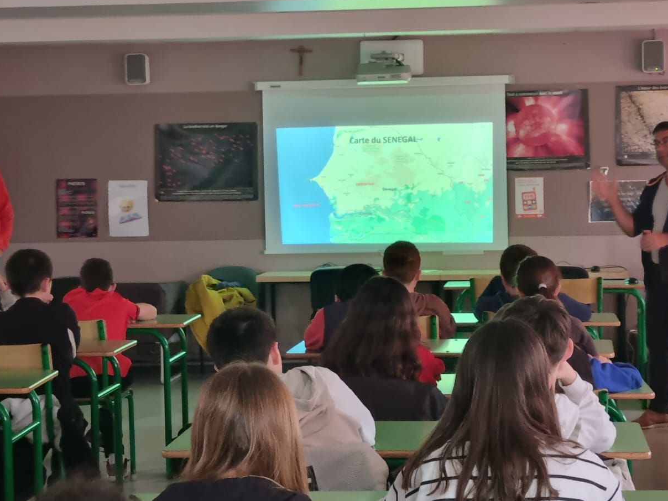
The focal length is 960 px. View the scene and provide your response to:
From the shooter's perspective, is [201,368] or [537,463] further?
[201,368]

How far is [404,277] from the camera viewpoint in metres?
4.49

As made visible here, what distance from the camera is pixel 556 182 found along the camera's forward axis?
309 inches

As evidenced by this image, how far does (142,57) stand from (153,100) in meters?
0.37

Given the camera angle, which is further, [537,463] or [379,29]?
[379,29]

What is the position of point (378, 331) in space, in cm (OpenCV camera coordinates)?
(15, 27, 318)

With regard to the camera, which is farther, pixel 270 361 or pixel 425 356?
pixel 425 356

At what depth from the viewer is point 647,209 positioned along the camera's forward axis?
5610 mm

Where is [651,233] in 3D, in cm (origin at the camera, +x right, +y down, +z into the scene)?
(176, -10, 537)

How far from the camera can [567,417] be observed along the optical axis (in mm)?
2341

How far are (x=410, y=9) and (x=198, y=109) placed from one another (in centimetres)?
208

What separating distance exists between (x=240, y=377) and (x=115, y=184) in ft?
22.1

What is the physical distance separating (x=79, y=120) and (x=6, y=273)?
13.8 ft

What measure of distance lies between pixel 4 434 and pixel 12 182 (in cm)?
526

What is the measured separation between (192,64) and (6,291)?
3.17 m

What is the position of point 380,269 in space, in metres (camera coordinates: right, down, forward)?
(0.38, 0.15, 7.93)

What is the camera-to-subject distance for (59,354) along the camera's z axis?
13.3 feet

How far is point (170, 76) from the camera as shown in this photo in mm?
8120

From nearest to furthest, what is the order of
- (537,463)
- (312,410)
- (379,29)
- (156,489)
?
(537,463)
(312,410)
(156,489)
(379,29)

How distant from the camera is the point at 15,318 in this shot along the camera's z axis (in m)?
4.10

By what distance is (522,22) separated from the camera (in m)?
7.12

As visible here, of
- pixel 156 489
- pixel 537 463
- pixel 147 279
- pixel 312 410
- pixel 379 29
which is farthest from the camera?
pixel 147 279

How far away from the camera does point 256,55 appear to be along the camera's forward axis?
8.04 meters
